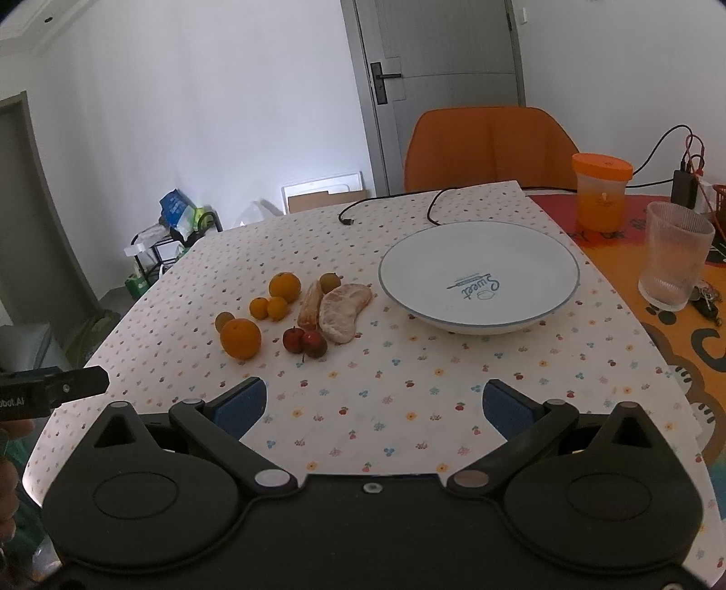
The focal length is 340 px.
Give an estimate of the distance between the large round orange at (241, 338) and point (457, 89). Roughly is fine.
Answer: 173 centimetres
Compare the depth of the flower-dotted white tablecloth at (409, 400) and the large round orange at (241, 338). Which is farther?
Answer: The large round orange
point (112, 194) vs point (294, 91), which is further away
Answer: Point (112, 194)
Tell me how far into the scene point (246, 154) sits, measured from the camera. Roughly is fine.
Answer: 172 centimetres
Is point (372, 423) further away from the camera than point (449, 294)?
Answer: No
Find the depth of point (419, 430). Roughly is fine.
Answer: 23 centimetres
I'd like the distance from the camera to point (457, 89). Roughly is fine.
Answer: 148 centimetres
